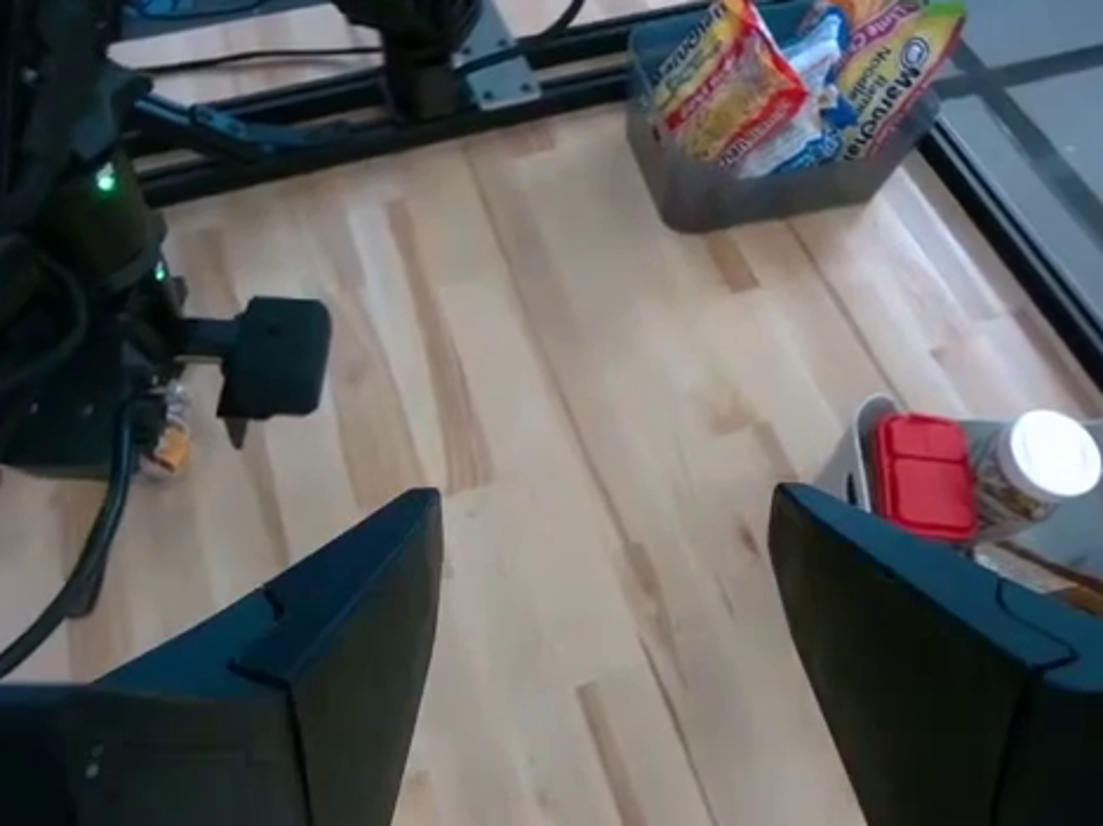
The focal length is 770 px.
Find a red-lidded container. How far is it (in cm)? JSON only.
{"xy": [923, 471], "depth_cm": 39.0}
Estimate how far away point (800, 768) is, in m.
0.404
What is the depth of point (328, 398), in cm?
49.2
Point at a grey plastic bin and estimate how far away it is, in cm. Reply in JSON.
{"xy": [709, 201], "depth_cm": 54.0}
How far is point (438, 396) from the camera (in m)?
0.496
